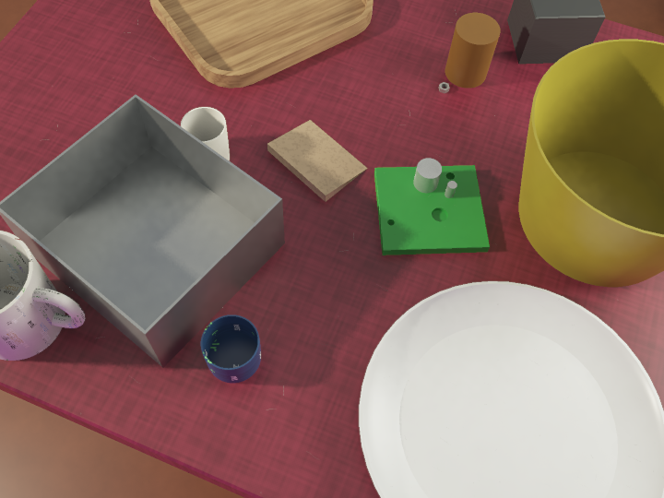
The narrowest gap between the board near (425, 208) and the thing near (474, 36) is 4.0 inches.
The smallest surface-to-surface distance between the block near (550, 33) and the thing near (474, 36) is 1.4 inches.
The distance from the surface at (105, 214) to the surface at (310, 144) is 7.8 inches.
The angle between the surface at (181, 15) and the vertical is 90 deg.
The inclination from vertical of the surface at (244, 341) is 90 deg.
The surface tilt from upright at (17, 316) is 1 deg.
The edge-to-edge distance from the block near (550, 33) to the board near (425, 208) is 5.8 inches.
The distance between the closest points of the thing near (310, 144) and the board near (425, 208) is 0.3 inches.
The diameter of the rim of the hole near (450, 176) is 0.3 inches.
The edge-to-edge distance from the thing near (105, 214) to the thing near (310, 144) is 2.2 inches.
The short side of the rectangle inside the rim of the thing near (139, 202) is 5.7 inches.
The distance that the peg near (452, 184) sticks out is 0.6 inches.
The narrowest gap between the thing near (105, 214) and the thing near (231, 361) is 0.6 inches.
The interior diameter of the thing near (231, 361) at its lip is 1.7 inches.
